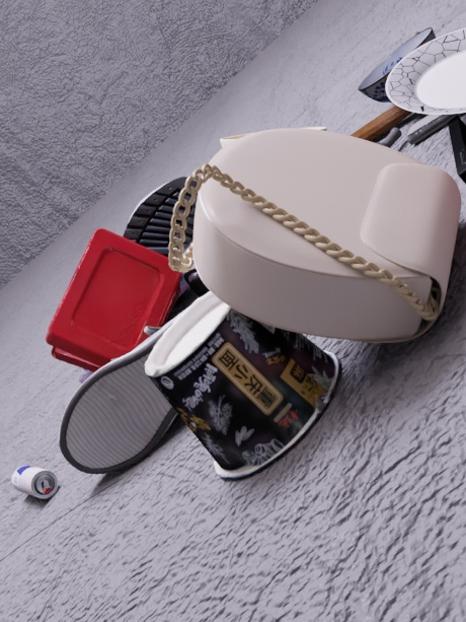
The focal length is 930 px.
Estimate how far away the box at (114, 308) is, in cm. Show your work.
Edge pixels: (144, 247), (85, 369)
True span ≈ 16.8 cm
Span in the image = √((144 - 85)² + (369 - 247)²) = 136 px
Depth = focal length · true span / span in the image = 930 · 16.8 / 136 = 114.9 cm
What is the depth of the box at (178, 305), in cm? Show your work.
Edge pixels: (82, 382), (195, 272)
True span ≈ 22.5 cm
Span in the image = √((195 - 82)² + (382 - 272)²) = 158 px
Depth = focal length · true span / span in the image = 930 · 22.5 / 158 = 132.4 cm
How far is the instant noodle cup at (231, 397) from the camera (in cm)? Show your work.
Edge pixels: (176, 316), (300, 440)
True span ≈ 14.5 cm
Span in the image = √((300 - 176)² + (440 - 316)²) = 175 px
Depth = focal length · true span / span in the image = 930 · 14.5 / 175 = 77.1 cm
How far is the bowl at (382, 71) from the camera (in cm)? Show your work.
Edge pixels: (427, 28), (375, 100)
True span ≈ 10.7 cm
Span in the image = √((427 - 375)² + (100 - 28)²) = 89 px
Depth = focal length · true span / span in the image = 930 · 10.7 / 89 = 111.8 cm
